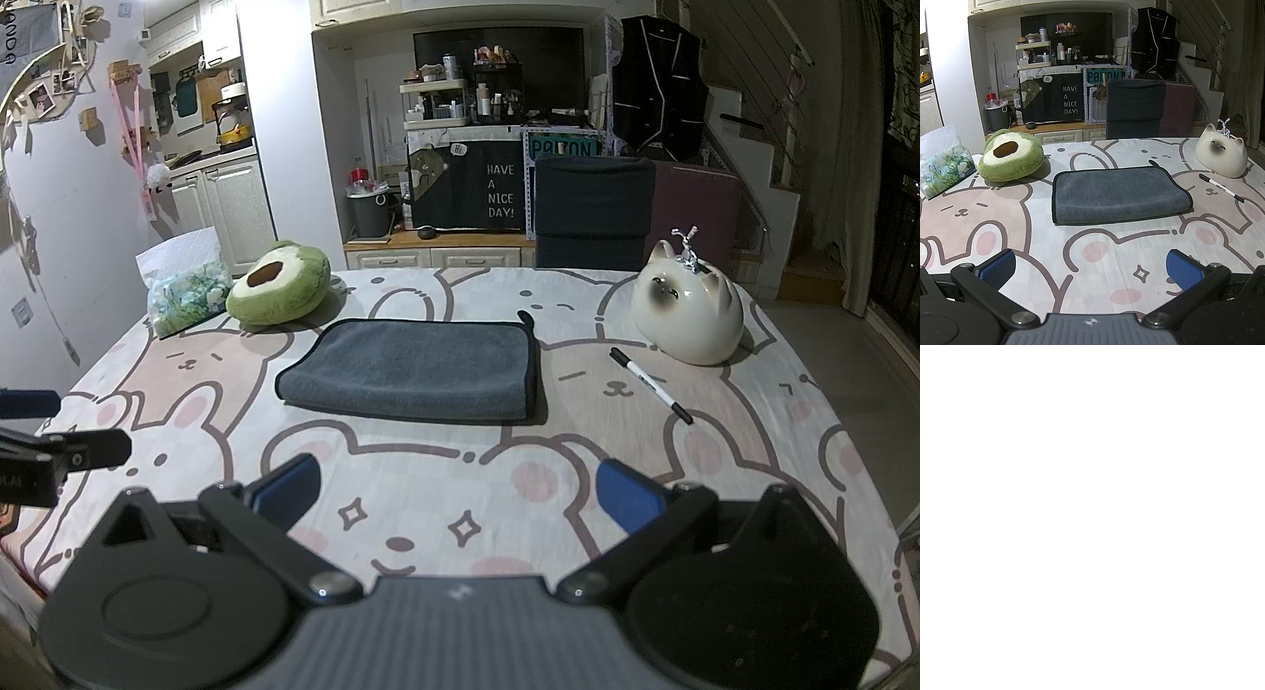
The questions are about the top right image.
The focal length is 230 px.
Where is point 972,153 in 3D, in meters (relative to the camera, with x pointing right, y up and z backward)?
(-1.278, 0.227, -2.203)

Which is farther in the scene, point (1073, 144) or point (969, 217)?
point (1073, 144)

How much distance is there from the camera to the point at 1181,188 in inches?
19.98

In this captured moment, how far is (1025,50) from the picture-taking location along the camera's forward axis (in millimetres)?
1927

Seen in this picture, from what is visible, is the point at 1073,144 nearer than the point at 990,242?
No

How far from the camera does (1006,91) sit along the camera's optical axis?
2240 mm

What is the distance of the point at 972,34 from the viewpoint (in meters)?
1.639

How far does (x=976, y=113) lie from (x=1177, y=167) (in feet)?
6.599

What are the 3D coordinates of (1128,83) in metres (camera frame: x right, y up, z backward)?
(0.211, 0.531, -1.274)

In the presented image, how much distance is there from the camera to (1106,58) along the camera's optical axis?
2224 millimetres

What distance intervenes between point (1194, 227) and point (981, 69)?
2.342 m

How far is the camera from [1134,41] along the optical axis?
6.001 ft

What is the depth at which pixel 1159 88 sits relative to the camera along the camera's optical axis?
1321mm

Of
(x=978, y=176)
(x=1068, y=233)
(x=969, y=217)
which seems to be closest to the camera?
(x=1068, y=233)

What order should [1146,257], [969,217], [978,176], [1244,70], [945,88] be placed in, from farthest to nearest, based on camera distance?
1. [1244,70]
2. [945,88]
3. [978,176]
4. [969,217]
5. [1146,257]

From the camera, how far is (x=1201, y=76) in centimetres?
210.8

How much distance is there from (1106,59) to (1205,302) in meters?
2.506

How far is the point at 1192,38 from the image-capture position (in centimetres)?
190.5

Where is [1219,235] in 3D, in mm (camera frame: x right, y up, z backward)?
(265, -125, -411)

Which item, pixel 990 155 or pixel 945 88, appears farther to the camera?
pixel 945 88

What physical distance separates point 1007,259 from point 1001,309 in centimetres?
6.7

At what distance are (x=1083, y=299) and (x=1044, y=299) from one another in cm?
6.1

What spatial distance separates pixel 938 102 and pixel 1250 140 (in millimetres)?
3734
